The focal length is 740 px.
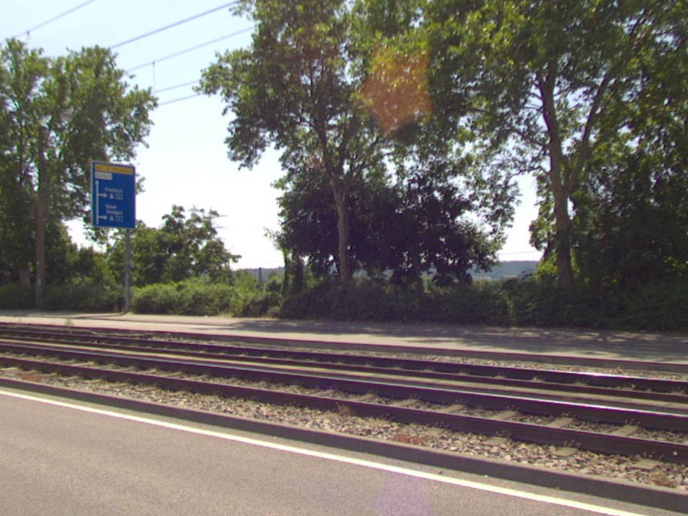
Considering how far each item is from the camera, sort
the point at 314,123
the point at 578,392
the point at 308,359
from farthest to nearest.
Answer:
the point at 314,123
the point at 308,359
the point at 578,392

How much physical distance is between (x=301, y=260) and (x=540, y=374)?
97.7ft

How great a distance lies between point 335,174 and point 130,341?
15.7 metres

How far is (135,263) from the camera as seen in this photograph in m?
50.5

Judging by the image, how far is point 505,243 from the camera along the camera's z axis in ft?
102

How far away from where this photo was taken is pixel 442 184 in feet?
116

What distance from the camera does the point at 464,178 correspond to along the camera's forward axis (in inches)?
1178

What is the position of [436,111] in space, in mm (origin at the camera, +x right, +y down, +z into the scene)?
(3294, -5096, 26789)

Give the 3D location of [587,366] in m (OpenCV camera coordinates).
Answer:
(3.95, 1.72, 12.27)

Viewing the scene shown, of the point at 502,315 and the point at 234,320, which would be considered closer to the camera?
the point at 502,315

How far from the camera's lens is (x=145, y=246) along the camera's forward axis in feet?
158

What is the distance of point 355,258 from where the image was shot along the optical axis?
3486cm

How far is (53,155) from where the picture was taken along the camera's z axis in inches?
1846

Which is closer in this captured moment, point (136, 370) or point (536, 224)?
point (136, 370)

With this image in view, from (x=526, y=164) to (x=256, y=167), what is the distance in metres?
12.1

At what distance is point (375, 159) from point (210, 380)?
2280 centimetres

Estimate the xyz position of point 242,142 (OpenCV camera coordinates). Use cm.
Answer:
(-407, -449, 2956)

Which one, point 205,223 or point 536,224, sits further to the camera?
point 205,223

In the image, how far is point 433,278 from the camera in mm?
31760

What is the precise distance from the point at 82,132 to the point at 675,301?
3613 centimetres

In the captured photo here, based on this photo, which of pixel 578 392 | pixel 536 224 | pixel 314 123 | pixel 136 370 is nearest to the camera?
pixel 578 392

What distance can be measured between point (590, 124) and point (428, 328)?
12.2 meters

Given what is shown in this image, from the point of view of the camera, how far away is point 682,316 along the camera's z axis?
22.5 metres
